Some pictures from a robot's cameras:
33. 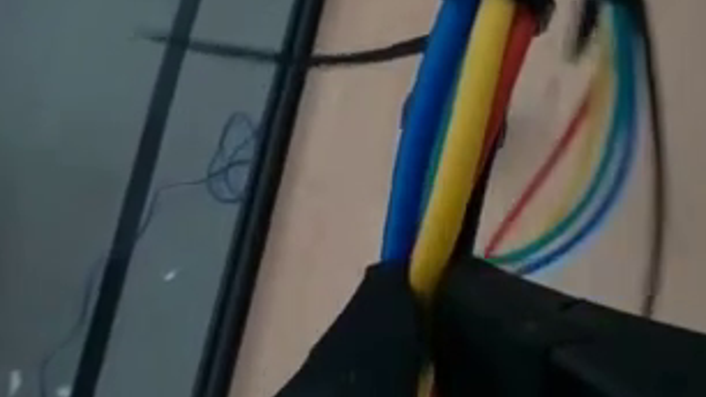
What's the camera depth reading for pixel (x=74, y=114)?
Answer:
It's roughly 2.01 metres from the lens.
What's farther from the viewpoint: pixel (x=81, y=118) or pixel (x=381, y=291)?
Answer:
That's pixel (x=81, y=118).
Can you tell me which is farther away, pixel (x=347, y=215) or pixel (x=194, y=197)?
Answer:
That would be pixel (x=194, y=197).
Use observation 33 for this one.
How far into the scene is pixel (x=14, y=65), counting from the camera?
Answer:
Approximately 2.20 metres.
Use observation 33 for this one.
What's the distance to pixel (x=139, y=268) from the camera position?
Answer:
About 1.75 metres from the camera.
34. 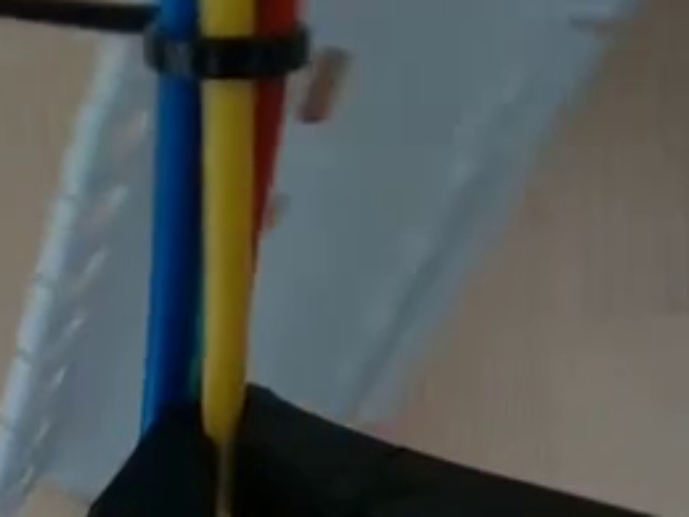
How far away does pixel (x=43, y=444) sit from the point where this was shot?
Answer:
0.18 metres, roughly.
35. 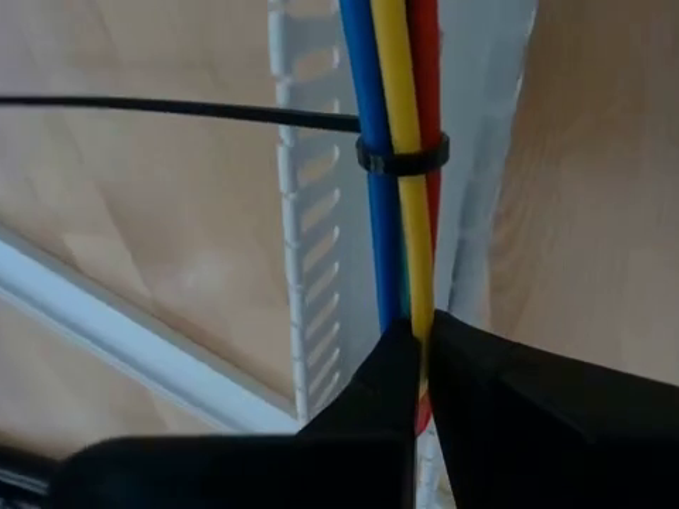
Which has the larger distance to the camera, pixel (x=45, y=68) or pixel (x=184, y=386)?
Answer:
The farther one is pixel (x=184, y=386).
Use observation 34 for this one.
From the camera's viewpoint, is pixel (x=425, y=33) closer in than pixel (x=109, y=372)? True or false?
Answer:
true
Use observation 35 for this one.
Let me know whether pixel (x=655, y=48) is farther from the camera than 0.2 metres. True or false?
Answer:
false
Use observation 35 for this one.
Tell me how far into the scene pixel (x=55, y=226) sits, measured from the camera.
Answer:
Maybe 0.24 metres.
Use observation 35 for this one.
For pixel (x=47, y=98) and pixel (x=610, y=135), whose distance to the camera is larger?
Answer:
Pixel (x=47, y=98), I'd say.
